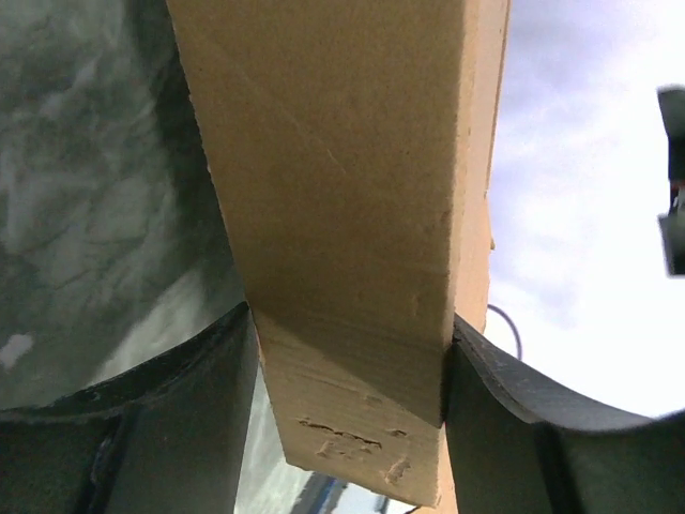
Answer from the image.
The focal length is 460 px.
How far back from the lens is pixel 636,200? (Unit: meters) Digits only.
0.617
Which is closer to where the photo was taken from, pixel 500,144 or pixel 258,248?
pixel 258,248
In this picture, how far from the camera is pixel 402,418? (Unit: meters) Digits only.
0.136
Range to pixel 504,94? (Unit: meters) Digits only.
0.629
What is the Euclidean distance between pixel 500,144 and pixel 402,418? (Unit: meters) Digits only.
0.602
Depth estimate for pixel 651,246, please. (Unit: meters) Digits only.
0.634
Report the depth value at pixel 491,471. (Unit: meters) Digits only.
0.078
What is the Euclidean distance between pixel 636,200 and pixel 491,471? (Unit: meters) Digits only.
0.672
